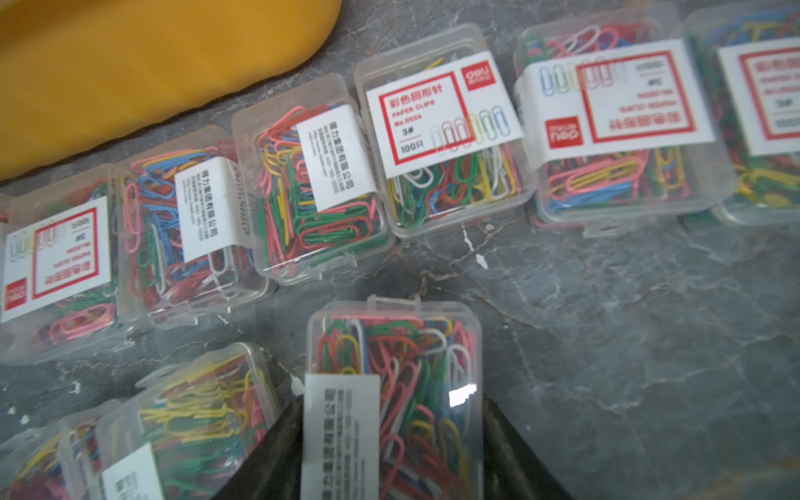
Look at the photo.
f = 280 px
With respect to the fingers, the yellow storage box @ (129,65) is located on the left.
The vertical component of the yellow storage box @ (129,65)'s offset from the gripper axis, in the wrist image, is 99mm up.
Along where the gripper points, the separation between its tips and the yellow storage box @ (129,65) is 65mm.
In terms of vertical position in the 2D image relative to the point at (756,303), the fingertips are further down.
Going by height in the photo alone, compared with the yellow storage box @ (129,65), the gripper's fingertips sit lower.
